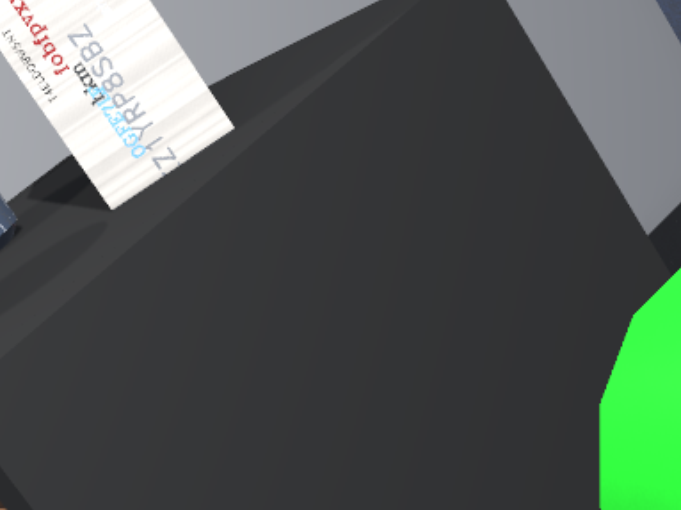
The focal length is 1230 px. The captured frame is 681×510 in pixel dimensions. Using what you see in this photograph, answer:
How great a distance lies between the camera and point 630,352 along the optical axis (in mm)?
299

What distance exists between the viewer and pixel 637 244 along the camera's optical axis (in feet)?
1.76

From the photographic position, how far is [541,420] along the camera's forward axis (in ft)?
1.57

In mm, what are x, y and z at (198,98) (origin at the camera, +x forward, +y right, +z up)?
(459, -54, 59)

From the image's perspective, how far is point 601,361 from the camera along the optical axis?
50.8 centimetres

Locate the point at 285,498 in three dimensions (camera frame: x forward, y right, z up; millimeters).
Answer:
(397, -18, -78)

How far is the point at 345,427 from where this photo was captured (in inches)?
16.44

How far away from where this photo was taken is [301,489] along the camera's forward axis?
401 mm

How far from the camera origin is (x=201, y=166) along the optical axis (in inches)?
17.14

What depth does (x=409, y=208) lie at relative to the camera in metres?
0.45

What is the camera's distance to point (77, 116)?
1.485 ft
